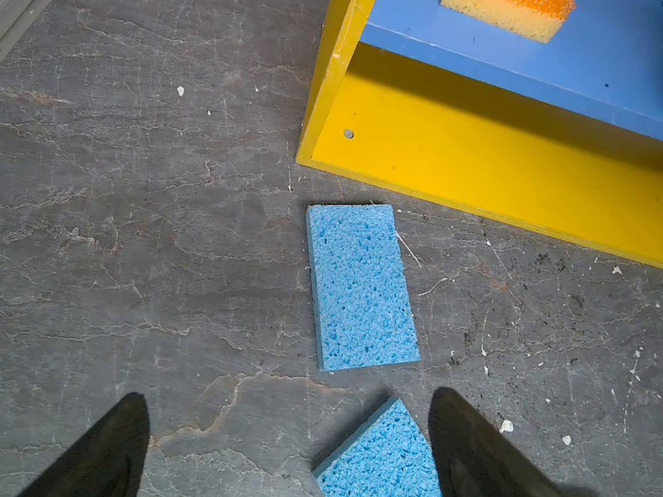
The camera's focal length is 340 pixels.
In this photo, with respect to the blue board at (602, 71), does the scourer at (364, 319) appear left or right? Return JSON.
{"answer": "left"}
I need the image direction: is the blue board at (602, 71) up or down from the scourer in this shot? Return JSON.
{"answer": "up"}
